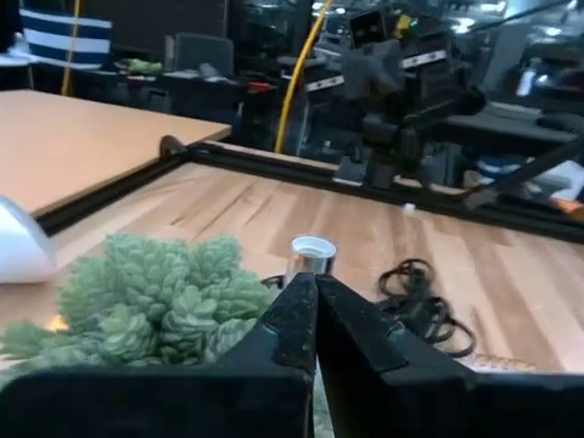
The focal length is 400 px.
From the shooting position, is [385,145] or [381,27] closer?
[381,27]

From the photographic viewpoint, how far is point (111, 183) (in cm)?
55.8

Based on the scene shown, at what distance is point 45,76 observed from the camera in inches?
83.21

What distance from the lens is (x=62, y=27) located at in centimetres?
196.8

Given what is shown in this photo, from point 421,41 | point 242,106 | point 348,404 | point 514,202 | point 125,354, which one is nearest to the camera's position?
point 348,404

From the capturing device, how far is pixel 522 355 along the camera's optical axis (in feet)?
1.130

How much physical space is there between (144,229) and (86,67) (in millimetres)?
2068

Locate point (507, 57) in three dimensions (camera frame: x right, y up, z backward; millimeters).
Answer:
(1274, 956, -2419)

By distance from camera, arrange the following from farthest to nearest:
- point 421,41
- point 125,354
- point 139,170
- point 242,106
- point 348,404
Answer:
point 242,106
point 139,170
point 421,41
point 125,354
point 348,404

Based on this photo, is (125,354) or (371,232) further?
(371,232)

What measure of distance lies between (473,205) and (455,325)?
1.180 ft

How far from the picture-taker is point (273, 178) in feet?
2.249

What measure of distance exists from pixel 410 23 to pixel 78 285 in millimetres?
510

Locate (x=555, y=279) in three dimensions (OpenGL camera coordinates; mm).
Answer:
(309, -71, -481)

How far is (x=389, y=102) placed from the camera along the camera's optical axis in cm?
63.9

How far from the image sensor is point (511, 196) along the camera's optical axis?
0.711m

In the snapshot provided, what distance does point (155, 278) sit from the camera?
5.89 inches

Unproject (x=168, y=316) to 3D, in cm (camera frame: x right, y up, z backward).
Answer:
(-4.8, -3.8, -14.9)

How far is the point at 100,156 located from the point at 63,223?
273 mm

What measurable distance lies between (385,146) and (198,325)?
580 mm

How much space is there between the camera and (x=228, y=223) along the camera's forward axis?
1.633 feet

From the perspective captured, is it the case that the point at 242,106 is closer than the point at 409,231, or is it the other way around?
the point at 409,231

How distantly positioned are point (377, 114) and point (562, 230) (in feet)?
1.095
